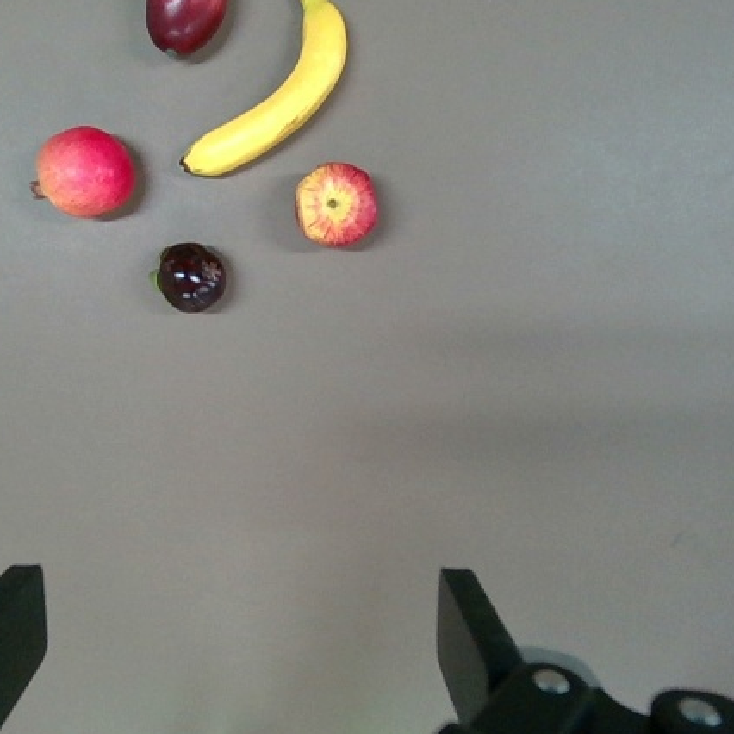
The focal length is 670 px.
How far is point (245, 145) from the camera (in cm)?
56.0
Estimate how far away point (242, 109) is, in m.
0.593
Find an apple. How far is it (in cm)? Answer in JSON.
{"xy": [336, 197], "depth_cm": 54.0}
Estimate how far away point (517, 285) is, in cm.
60.3
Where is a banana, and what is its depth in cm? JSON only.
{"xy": [240, 140], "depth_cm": 55.9}
